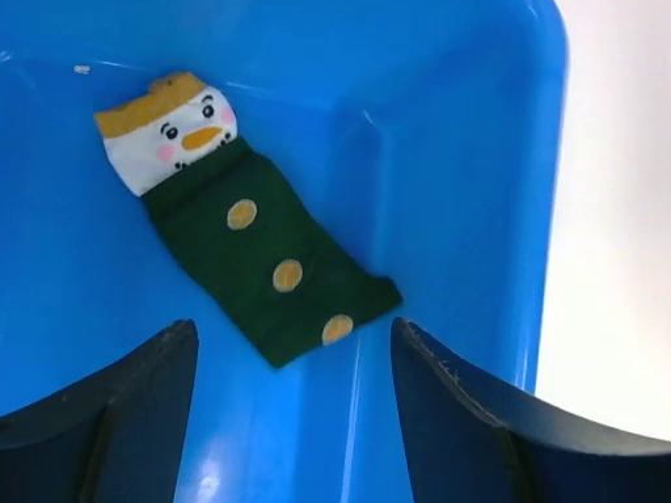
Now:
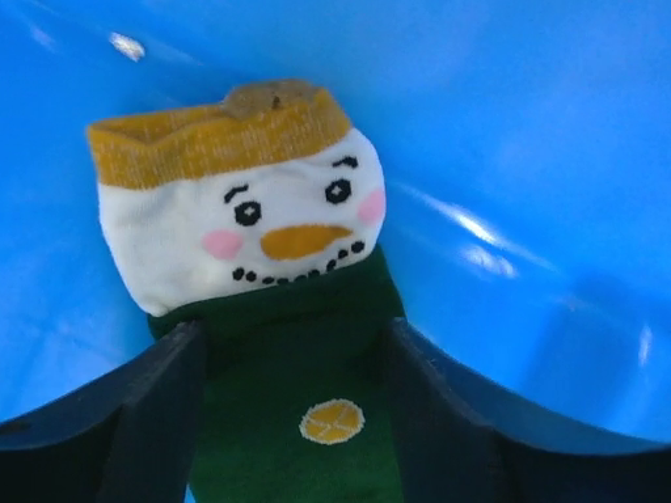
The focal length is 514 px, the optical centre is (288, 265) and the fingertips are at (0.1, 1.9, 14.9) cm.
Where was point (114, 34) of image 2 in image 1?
[76, 66]
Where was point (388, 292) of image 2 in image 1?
[249, 151]
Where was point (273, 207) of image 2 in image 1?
[182, 127]
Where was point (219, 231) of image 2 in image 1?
[162, 146]
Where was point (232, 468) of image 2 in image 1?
[204, 253]
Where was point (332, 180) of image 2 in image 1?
[203, 106]
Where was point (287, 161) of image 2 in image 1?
[181, 105]
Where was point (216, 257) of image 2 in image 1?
[165, 159]
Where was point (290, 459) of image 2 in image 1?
[230, 241]
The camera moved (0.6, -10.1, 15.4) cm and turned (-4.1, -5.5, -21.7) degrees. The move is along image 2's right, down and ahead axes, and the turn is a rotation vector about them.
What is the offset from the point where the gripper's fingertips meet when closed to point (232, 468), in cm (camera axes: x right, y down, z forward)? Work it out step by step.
In image 1: (204, 253)
Lens distortion: small
Without the rotation = (204, 253) rotated by (4.1, 5.5, 21.7) degrees = (270, 196)
Parallax in y = 196 - 468 = -272 px
Pixels from centre = 196 - 265 = -69 px
Depth = (focal length × move down - pixels from centre × move ahead) / parallax = (514 × (-10.1) - (-69) × 15.4) / (-272) = (-5191.4 - (-1062.6)) / (-272) = -4128.8 / (-272) = 15.2 cm
Right of the camera = (x - centre x) × depth / focal length = (232 - 288) × 15.2 / 514 = -1.7 cm
Down from the camera = (y - centre y) × depth / focal length = (468 - 265) × 15.2 / 514 = 6.0 cm
Offset = (right, down, depth) - fingertips = (-1.7, 6.0, 15.2) - (0.1, 1.9, 14.9) = (-1.8, 4.1, 0.3) cm
Would the fingertips close on that exact spot? no
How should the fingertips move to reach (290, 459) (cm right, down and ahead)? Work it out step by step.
In image 1: (230, 241)
Lens distortion: small
Without the rotation = (230, 241) rotated by (4.1, 5.5, 21.7) degrees = (298, 194)
Parallax in y = 194 - 459 = -265 px
Pixels from centre = 194 - 265 = -71 px
Depth = (focal length × move down - pixels from centre × move ahead) / parallax = (514 × (-10.1) - (-71) × 15.4) / (-265) = (-5191.4 - (-1093.4)) / (-265) = -4098 / (-265) = 15.5 cm
Right of the camera = (x - centre x) × depth / focal length = (290 - 288) × 15.5 / 514 = 0.1 cm
Down from the camera = (y - centre y) × depth / focal length = (459 - 265) × 15.5 / 514 = 5.9 cm
Offset = (right, down, depth) - fingertips = (0.1, 5.9, 15.5) - (0.1, 1.9, 14.9) = (0.0, 4.0, 0.6) cm
Would the fingertips close on that exact spot? no
